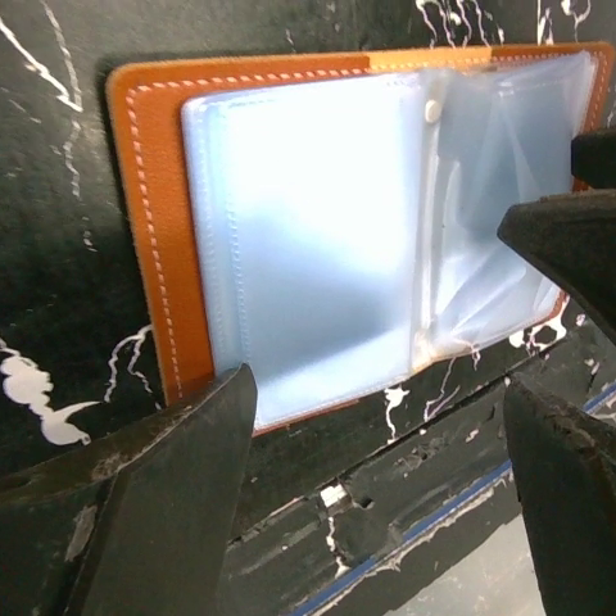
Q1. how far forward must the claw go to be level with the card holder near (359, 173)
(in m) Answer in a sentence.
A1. The gripper's remaining advance to be level with the card holder near (359, 173) is 0.038 metres.

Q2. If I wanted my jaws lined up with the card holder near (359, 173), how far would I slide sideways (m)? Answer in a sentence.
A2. The left/right displacement of the card holder near (359, 173) relative to the tool tip is 0.004 metres to the left.

